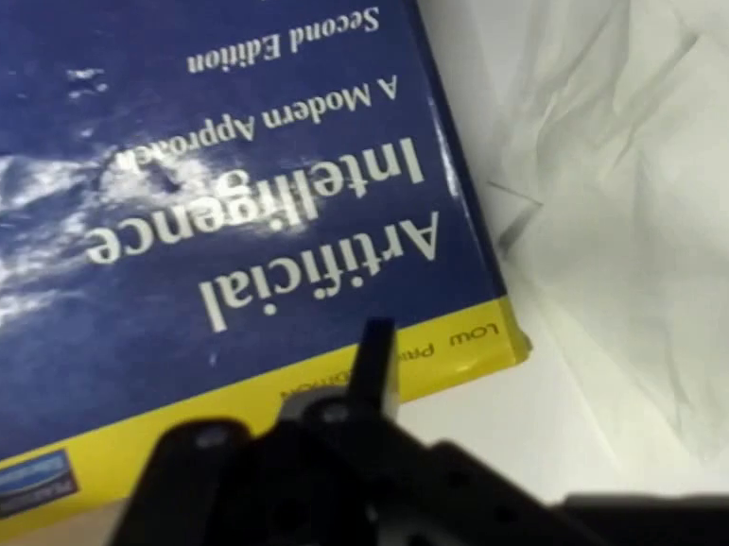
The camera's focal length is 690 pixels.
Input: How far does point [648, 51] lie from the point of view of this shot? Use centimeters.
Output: About 27.4 cm from the camera.
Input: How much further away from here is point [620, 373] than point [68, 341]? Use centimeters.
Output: About 4.9 cm.
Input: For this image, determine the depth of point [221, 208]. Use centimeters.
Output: The camera is 23.2 cm from point [221, 208].
